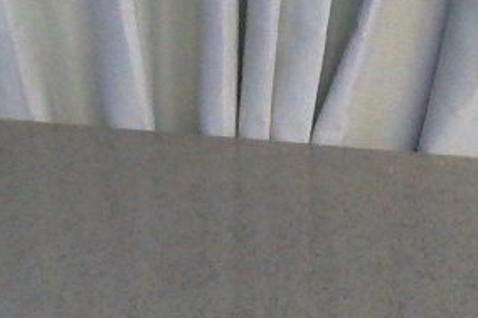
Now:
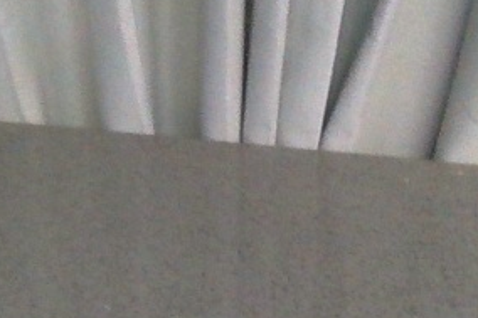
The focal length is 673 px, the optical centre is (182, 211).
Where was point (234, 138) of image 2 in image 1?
[231, 134]
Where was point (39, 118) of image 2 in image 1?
[46, 117]
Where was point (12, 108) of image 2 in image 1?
[21, 108]
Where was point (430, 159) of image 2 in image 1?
[413, 150]
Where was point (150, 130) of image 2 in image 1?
[151, 127]
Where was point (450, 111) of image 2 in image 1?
[432, 105]
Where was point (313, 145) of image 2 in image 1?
[304, 139]
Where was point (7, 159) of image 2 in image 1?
[16, 152]
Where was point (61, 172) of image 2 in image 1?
[67, 164]
